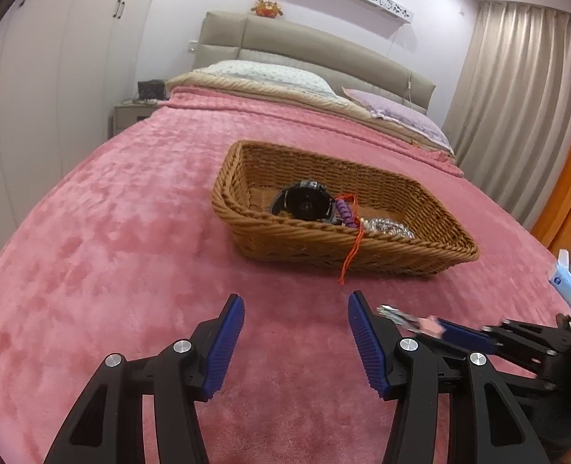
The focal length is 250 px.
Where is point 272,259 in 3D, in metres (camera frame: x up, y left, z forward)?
(-0.024, 0.012, 0.215)

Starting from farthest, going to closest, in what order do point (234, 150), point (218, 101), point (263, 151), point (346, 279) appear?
point (218, 101)
point (263, 151)
point (234, 150)
point (346, 279)

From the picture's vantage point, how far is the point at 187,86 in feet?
2.897

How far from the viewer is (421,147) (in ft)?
4.124

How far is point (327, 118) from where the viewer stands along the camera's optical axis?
1.051 m

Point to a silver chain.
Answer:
(391,227)

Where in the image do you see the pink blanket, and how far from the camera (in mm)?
(118, 232), 197 mm

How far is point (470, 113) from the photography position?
1.621m

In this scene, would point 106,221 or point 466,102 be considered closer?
point 106,221

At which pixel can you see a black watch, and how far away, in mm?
(307, 205), 242 mm

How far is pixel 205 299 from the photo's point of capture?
0.169 metres

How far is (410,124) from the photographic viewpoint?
3.968ft

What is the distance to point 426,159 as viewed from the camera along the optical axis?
113.4 centimetres

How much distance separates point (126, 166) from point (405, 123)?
1.393m

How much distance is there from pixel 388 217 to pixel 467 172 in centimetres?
211.4

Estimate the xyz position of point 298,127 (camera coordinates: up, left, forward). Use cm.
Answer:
(36.3, -4.1, 79.6)

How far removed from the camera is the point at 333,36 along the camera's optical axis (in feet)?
4.365

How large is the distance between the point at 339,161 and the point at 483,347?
28.6 centimetres

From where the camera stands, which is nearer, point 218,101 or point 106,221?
point 106,221

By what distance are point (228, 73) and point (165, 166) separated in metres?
0.899
